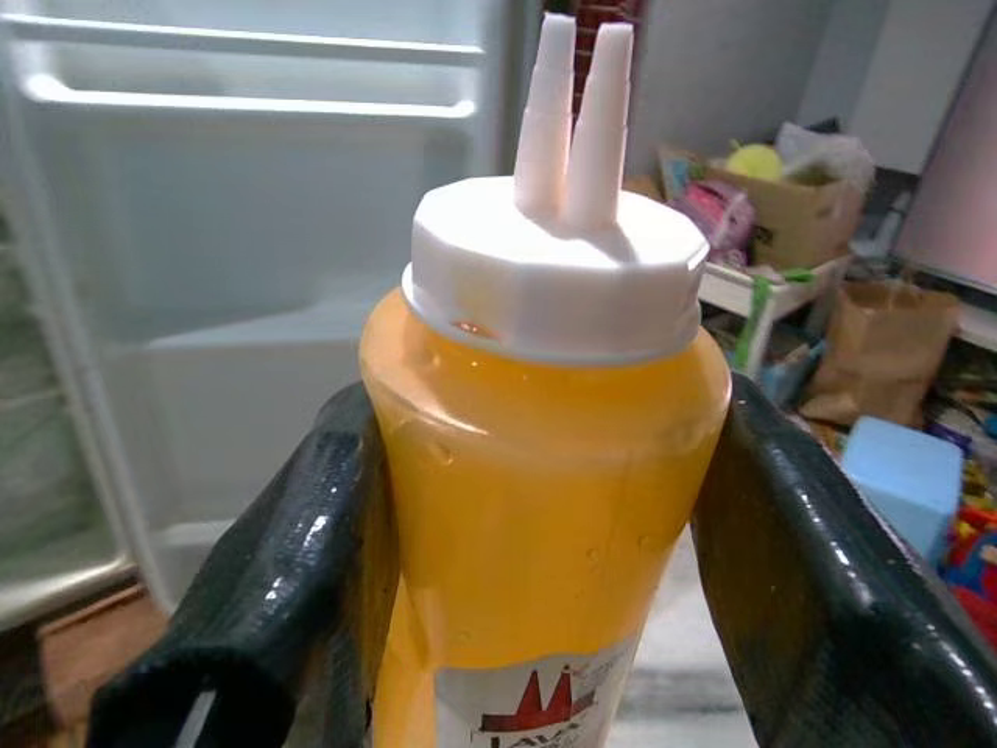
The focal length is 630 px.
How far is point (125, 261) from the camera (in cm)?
55.4
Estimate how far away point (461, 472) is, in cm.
6.8
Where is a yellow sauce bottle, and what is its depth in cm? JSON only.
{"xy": [546, 454], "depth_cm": 6.4}
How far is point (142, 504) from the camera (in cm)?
66.5
